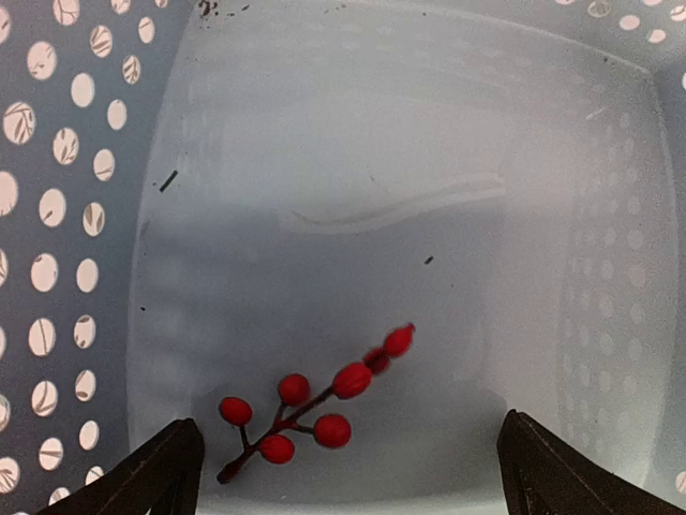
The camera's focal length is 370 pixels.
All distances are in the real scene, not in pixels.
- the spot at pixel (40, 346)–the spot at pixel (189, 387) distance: 1.8 in.
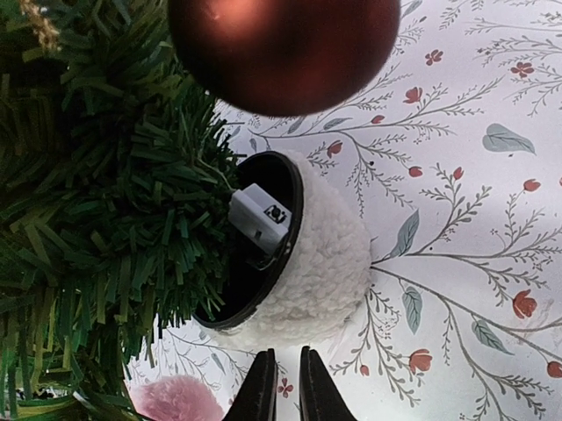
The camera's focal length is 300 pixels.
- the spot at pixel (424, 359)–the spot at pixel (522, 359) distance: 1.8 in.
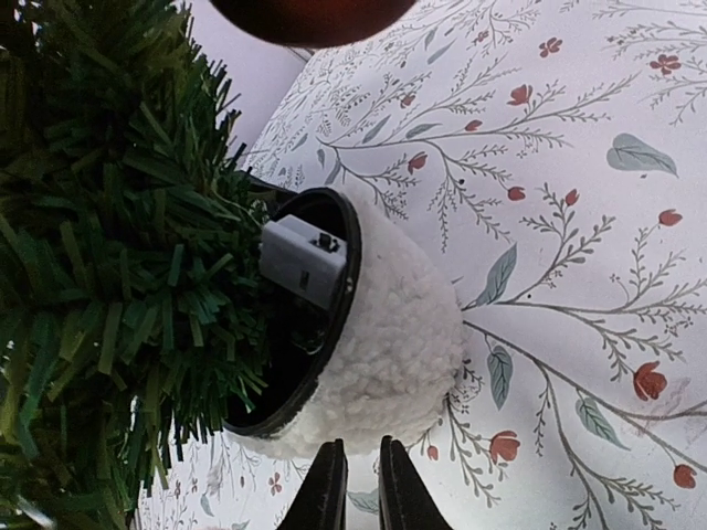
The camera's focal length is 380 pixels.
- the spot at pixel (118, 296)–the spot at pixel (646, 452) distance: 5.7 in.
